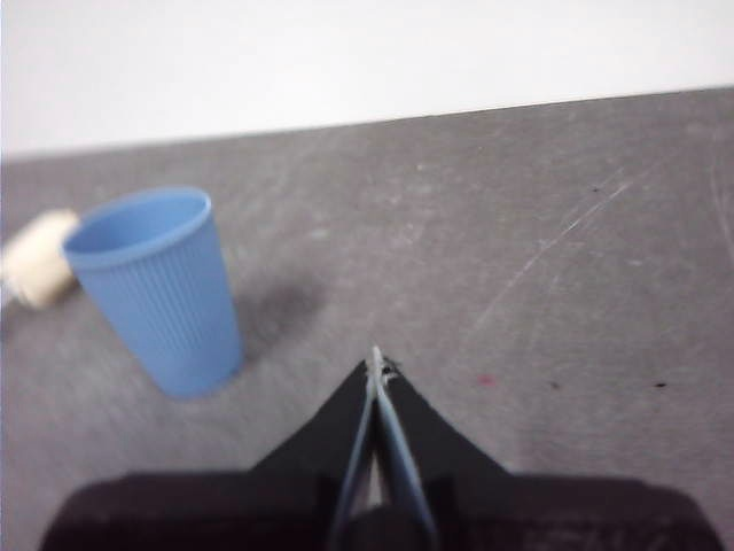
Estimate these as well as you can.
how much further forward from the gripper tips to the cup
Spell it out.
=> Fourteen centimetres.
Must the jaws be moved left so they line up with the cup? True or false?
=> True.
